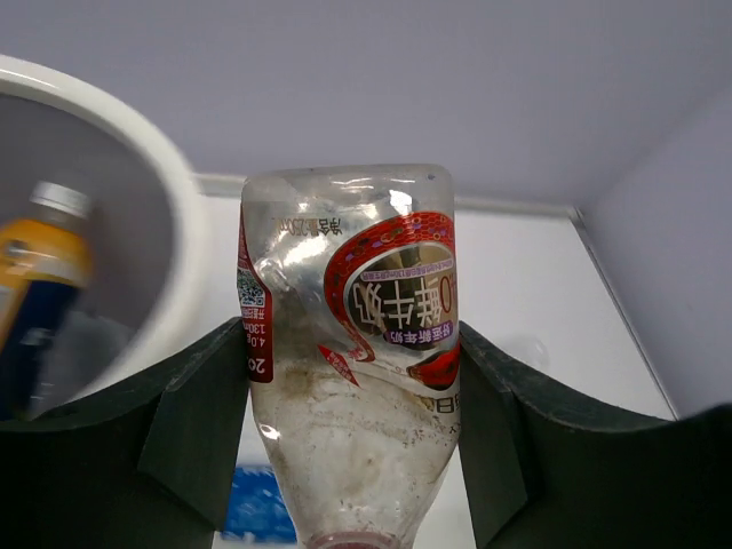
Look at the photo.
- camera-to-pinkish bottle @ (353, 332) distance: 0.116 m
- the orange bottle @ (41, 276) z distance from camera: 0.288 m
- camera range to point (566, 408): 0.076 m
- point (191, 52) range from camera: 0.461 m
- the orange bottle @ (41, 276) to the pinkish bottle @ (353, 332) dist: 0.272 m
- point (195, 212) z-depth: 0.259 m
- measured depth of point (365, 22): 0.473 m
